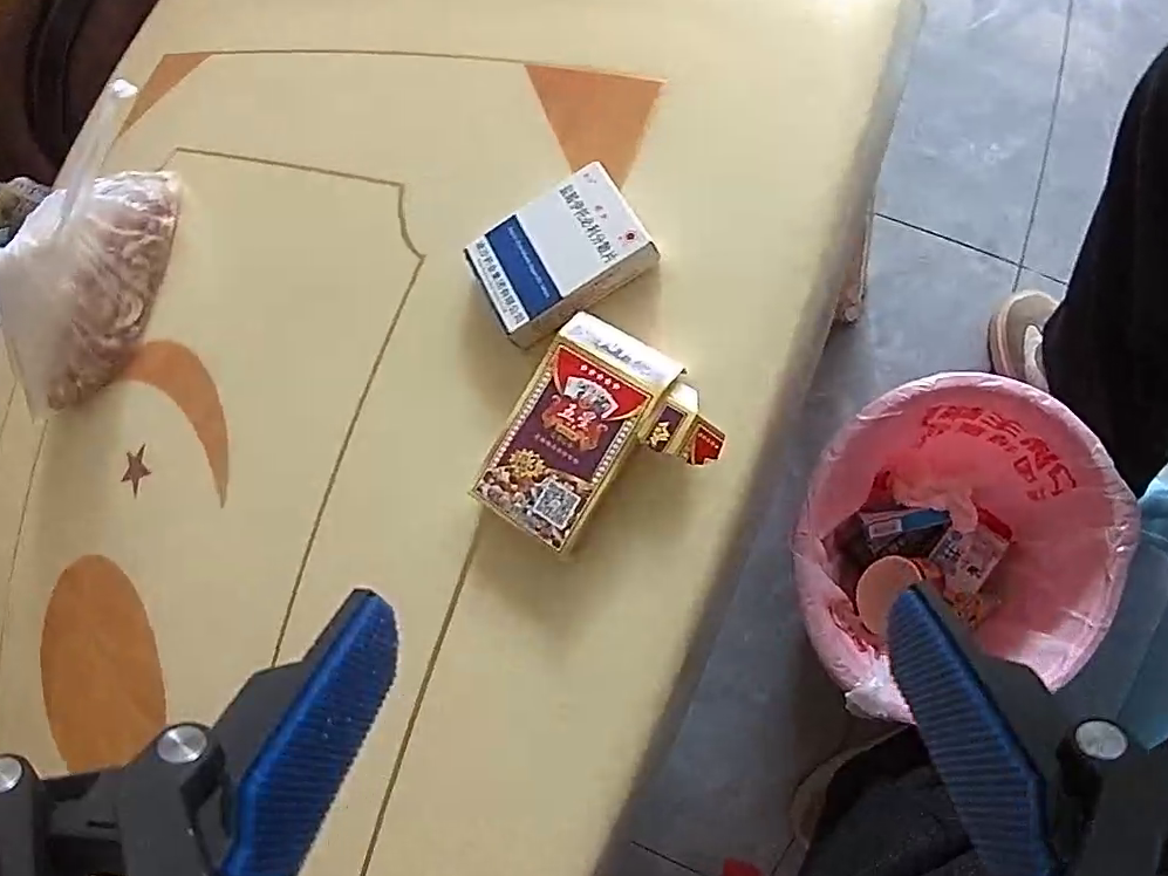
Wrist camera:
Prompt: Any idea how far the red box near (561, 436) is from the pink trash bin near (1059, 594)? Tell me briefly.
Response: Looks like 44.8 centimetres.

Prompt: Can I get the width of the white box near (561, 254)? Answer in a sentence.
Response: My estimate is 8.6 centimetres.

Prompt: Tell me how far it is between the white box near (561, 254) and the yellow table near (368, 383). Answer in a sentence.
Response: That's roughly 13.7 centimetres.

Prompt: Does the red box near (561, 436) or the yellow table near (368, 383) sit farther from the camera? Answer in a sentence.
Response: That would be the yellow table.

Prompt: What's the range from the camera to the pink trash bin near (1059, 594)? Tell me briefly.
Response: Estimated at 51.5 centimetres.

